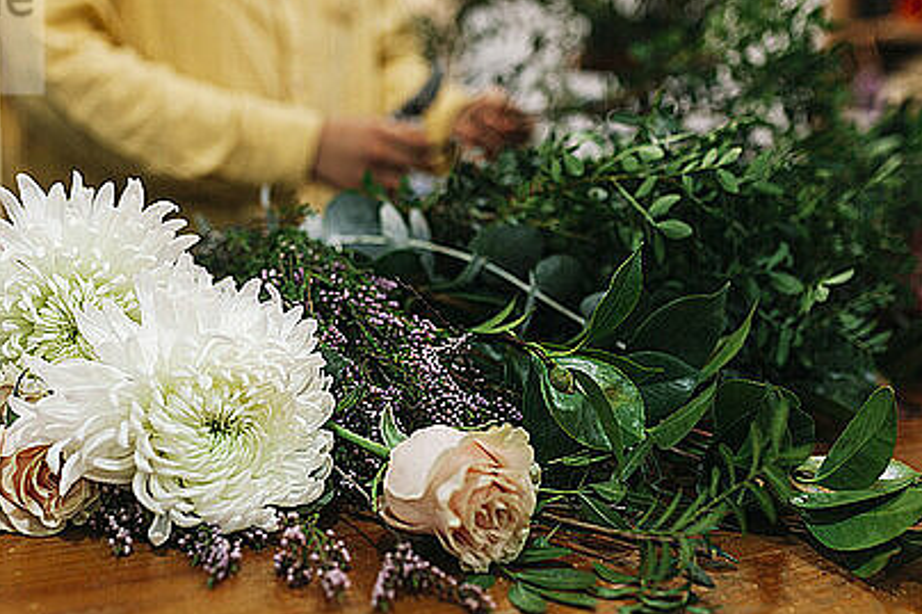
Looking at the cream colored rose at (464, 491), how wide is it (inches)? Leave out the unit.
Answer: 2.4
